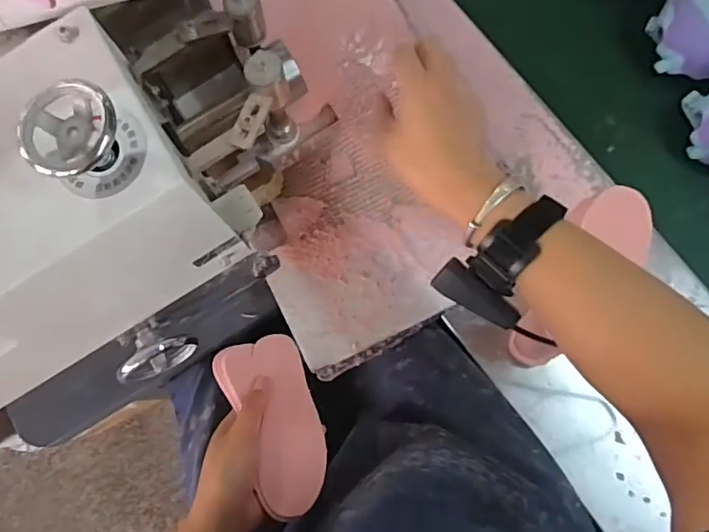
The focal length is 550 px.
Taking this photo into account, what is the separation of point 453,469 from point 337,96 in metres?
0.45

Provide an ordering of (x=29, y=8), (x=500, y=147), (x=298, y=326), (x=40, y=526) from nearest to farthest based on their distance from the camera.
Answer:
(x=29, y=8)
(x=298, y=326)
(x=500, y=147)
(x=40, y=526)

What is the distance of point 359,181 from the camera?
662 millimetres

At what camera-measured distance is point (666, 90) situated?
27.19 inches

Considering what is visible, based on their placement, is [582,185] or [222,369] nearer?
[222,369]

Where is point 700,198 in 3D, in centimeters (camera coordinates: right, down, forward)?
(38.6, -7.3, 67.2)

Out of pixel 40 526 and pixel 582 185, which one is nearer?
pixel 582 185

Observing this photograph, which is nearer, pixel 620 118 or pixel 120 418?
pixel 620 118

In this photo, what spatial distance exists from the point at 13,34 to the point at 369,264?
0.40 metres

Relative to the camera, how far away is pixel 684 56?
670 mm

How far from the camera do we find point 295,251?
2.078ft

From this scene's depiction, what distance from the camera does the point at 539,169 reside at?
662 mm

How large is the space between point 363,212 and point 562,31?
1.126ft

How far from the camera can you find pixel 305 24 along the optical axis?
69.3 cm

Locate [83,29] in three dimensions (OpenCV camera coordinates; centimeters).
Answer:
(-20.8, -18.0, 40.6)

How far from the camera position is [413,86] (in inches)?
17.18

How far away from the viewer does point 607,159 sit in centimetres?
69.5

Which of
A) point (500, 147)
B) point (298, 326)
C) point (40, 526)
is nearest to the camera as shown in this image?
point (298, 326)

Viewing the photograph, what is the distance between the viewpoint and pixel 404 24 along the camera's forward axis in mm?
695

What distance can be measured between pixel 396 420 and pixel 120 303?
0.33m

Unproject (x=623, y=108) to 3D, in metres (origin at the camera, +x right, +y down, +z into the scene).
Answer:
(0.311, -0.183, 0.695)

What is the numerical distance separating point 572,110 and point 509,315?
369mm

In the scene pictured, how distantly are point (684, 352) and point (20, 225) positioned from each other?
0.46m
